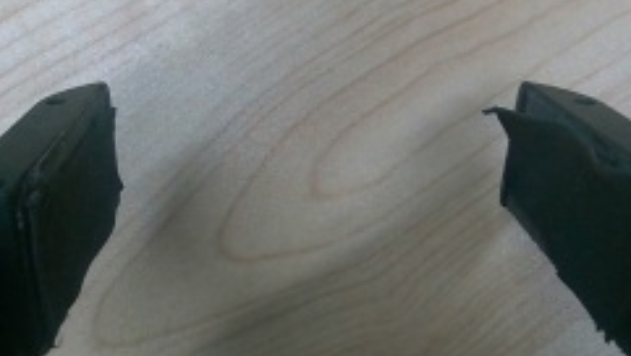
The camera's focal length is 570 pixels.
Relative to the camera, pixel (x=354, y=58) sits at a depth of 0.118 m.
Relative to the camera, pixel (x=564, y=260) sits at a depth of 0.085 m.
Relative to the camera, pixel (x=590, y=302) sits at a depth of 0.080 m.
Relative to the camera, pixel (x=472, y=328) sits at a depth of 0.114 m.
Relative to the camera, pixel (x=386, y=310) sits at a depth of 0.115 m.
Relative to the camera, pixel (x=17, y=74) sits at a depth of 0.119 m.
